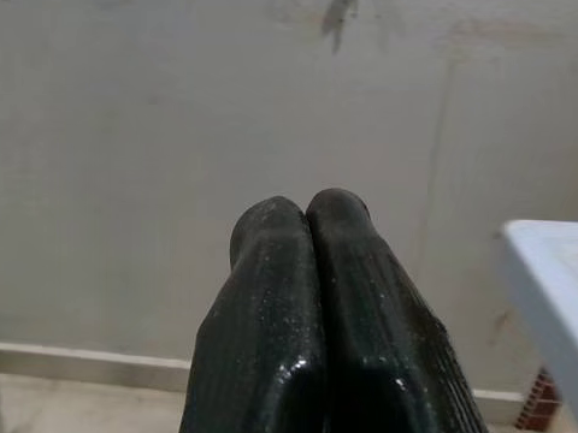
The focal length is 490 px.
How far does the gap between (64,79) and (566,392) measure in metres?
0.826

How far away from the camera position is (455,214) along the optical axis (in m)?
0.875

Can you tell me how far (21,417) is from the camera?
3.470 feet

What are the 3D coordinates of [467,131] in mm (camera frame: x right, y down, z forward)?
(293, -141, 804)

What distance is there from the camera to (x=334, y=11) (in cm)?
71.6

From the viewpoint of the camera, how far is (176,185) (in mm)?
879

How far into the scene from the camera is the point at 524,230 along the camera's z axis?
0.408 meters

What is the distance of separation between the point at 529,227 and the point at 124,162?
68.2 cm

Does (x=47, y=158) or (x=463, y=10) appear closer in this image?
(x=463, y=10)

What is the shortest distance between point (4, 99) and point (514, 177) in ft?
2.953

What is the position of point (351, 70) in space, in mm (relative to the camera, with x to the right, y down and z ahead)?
(97, -232, 761)

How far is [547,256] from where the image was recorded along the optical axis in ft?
1.241

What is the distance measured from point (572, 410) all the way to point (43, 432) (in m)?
1.059

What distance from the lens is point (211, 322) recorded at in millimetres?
64

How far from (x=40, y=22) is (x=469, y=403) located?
0.906 metres

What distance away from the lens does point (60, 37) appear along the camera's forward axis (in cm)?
78.5

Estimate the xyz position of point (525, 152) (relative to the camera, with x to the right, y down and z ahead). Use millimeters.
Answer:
(394, -109, 820)

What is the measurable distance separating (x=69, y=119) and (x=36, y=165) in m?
0.115

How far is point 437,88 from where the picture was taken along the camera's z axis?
2.524 feet
